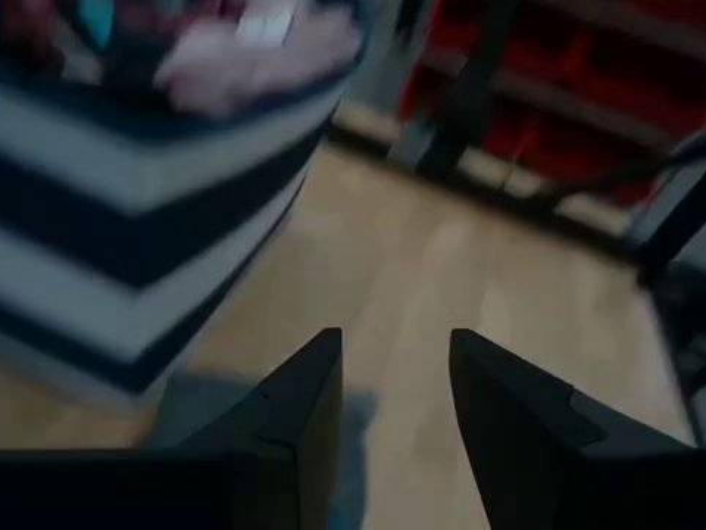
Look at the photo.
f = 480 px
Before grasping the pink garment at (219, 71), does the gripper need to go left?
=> Yes.
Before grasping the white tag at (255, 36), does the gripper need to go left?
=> Yes.
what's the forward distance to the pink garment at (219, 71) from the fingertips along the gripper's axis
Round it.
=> 9 in.
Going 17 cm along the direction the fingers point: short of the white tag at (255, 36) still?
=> Yes.
